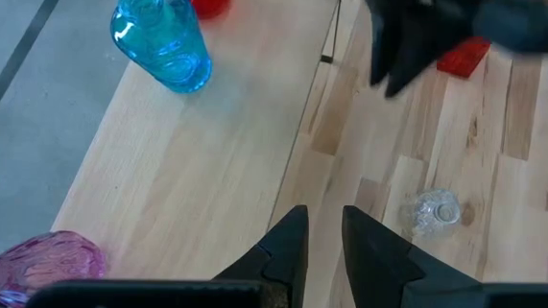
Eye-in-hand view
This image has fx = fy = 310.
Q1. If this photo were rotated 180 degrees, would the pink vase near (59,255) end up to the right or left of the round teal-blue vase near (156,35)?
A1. right

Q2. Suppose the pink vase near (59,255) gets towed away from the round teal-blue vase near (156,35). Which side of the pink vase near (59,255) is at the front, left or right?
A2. left

